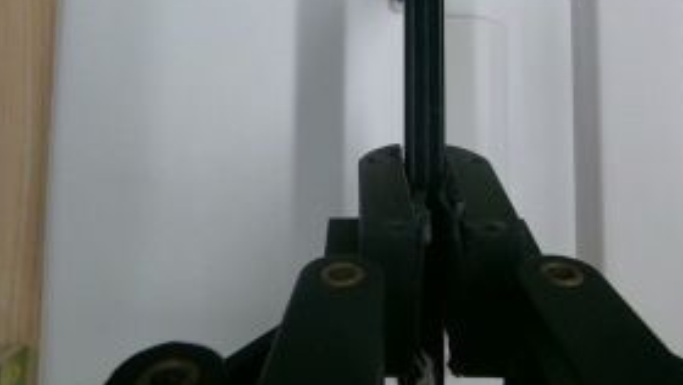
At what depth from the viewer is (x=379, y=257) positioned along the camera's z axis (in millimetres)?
80

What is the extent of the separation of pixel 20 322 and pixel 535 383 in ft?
0.951

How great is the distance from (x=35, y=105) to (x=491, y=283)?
0.952 ft

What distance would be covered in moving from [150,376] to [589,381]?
47 millimetres

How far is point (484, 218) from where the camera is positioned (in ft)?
0.266

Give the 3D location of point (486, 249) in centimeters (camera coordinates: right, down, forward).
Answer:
(2.1, 0.8, 7.7)

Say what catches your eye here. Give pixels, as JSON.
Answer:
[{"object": "white lid", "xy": [228, 115]}]

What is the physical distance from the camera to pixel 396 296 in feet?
0.262

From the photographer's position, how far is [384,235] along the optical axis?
0.260 feet

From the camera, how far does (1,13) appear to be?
0.290 m

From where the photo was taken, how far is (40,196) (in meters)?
0.291

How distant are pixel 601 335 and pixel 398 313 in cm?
2.9

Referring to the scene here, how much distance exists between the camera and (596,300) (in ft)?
0.217

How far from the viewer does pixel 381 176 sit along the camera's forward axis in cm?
9.7

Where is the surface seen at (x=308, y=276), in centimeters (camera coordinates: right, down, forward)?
(-0.4, 1.1, 7.3)
